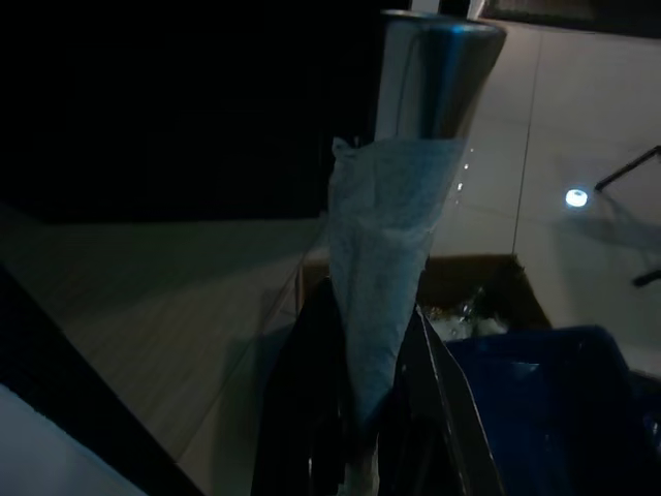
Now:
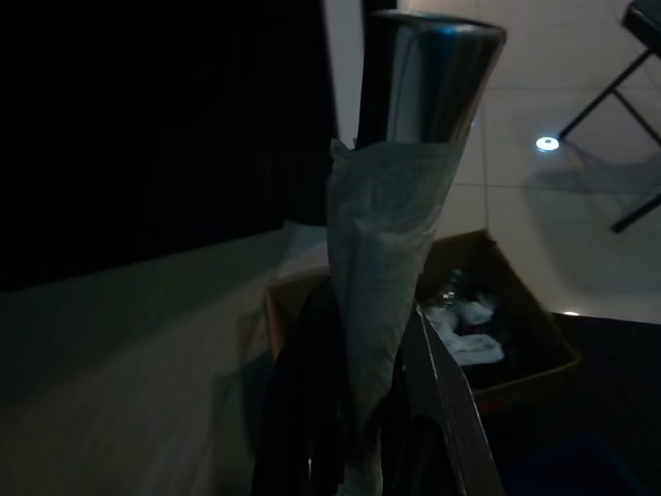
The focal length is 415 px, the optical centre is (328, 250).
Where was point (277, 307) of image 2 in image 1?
[306, 286]
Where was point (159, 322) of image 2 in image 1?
[188, 280]
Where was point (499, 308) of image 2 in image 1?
[512, 329]
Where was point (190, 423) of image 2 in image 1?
[202, 377]
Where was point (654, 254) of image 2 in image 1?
out of view
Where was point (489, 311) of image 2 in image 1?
[502, 329]
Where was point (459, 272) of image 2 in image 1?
[481, 289]
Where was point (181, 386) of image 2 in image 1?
[199, 342]
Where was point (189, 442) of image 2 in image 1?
[198, 395]
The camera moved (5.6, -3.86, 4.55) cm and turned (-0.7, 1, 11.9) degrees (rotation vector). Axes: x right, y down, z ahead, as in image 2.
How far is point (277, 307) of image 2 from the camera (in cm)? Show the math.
In image 1: (306, 286)
Lens distortion: small
Without the rotation = (306, 286) rotated by (0.7, -1, -11.9) degrees = (306, 285)
Shift in x = 306 - 277 = 29 px
Pixels from centre = 306 - 328 = -22 px
Depth = (focal length * move right - pixels from centre * move ahead) / shift = (415 * 5.6 - (-22) * 4.55) / 29 = (2324 - (-100.1)) / 29 = 2424.1 / 29 = 83.6 cm
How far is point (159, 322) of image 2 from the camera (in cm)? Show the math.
In image 1: (188, 280)
Lens distortion: small
Without the rotation = (188, 280) rotated by (0.7, -1, -11.9) degrees = (189, 304)
Shift in x = 189 - 159 = 30 px
Pixels from centre = 189 - 328 = -139 px
Depth = (focal length * move right - pixels from centre * move ahead) / shift = (415 * 5.6 - (-139) * 4.55) / 30 = (2324 - (-632.45)) / 30 = 2956.45 / 30 = 98.5 cm
